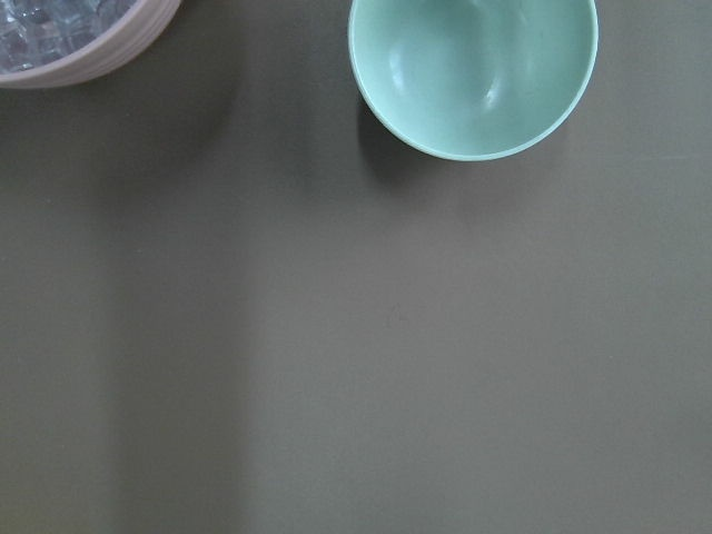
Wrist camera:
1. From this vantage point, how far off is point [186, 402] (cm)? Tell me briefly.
The z-distance from the camera to point [186, 402] is 34.8 cm.
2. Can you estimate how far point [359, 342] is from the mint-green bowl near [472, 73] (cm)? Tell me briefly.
Taking depth into account, the mint-green bowl near [472, 73] and point [359, 342] are 19.0 cm apart.
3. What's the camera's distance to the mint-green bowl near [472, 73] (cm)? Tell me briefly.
Seen from the camera, the mint-green bowl near [472, 73] lies at a depth of 33.1 cm.
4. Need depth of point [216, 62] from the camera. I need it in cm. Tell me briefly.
Relative to the camera, point [216, 62] sits at a depth of 33.3 cm.
